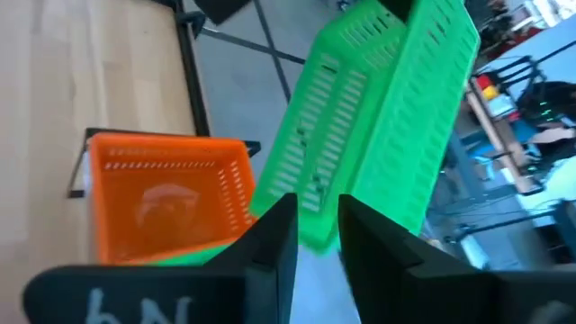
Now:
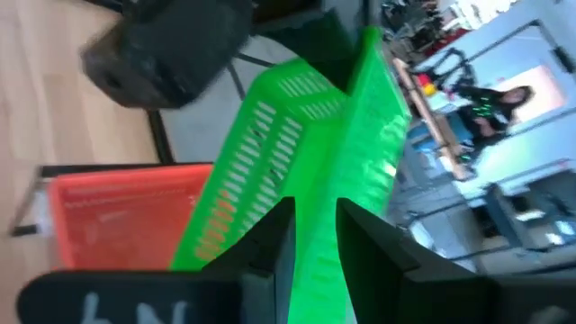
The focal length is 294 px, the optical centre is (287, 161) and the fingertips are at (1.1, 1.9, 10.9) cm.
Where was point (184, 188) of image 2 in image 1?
[214, 162]
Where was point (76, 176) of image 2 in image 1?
[114, 136]
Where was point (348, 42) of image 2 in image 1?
out of view
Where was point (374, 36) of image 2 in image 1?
out of view
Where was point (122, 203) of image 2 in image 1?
[156, 170]
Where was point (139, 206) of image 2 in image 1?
[172, 174]
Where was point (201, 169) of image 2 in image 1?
[231, 143]
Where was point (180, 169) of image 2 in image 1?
[212, 140]
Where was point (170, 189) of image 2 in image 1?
[201, 161]
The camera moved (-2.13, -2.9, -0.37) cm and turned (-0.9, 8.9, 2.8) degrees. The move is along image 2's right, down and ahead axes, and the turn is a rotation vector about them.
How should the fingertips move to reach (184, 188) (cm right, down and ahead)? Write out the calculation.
Match in image 1: (214, 162)
Lens distortion: small
Without the rotation = (214, 162) rotated by (0.9, -8.9, -2.8) degrees = (163, 162)
Shift in y = 162 − 188 = -26 px
Pixels from centre = 162 − 161 = 1 px
Depth = (focal length × move down − pixels from centre × move ahead) / shift = (294 × (-2.9) − 1 × (-0.37)) / (-26) = (-852.6 − (-0.37)) / (-26) = -852.23 / (-26) = 32.8 cm
Right of the camera = (x − centre x) × depth / focal length = (184 − 287) × 32.8 / 294 = -11.5 cm
Down from the camera = (y − centre y) × depth / focal length = (188 − 161) × 32.8 / 294 = 3.0 cm
From the fingertips = (right, down, depth) − fingertips = (-11.5, 3.0, 32.8) − (1.1, 1.9, 10.9) = (-12.6, 1.1, 21.9) cm
Between the fingers? no
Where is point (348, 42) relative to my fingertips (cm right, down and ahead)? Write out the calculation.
Match in image 1: out of view, so can't triangulate
Estimated depth ≈ 13.8 cm
Right of the camera = (x − centre x) × depth / focal length = (348 − 287) × 13.8 / 294 = 2.9 cm
Down from the camera = (y − centre y) × depth / focal length = (42 − 161) × 13.8 / 294 = -5.6 cm
From the fingertips = (right, down, depth) − fingertips = (2.9, -5.6, 13.8) − (1.1, 1.9, 10.9) = (1.8, -7.5, 2.9) cm
Between the fingers? no
